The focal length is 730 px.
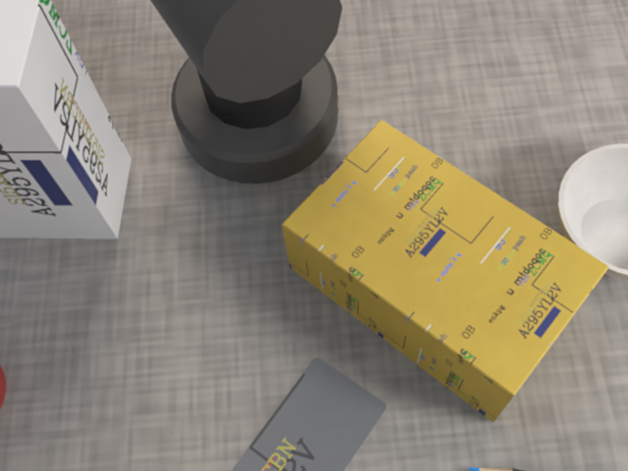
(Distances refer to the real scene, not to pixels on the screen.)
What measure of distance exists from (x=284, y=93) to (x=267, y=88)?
0.130 feet

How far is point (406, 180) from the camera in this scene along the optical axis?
17.28 inches

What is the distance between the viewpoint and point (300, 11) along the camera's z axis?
0.401 m

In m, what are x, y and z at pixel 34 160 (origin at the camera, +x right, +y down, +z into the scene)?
(-0.157, -0.042, 0.415)

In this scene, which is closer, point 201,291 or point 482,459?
point 482,459

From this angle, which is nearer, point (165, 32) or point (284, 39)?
point (284, 39)

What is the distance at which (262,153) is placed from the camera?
0.487 metres

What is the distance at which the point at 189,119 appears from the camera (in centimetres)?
50.2

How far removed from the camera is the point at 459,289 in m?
0.406

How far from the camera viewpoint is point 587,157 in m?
0.470

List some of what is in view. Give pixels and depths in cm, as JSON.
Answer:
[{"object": "box", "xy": [439, 266], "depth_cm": 41.3}, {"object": "card", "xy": [309, 441], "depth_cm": 43.4}]

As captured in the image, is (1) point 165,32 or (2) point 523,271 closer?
(2) point 523,271

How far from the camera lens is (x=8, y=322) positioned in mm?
480

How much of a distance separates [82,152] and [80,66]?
0.050 metres

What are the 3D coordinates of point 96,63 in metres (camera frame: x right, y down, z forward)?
(-0.169, -0.133, 0.574)

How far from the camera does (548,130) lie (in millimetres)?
525

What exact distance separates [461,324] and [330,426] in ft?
0.342

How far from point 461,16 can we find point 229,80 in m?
0.244
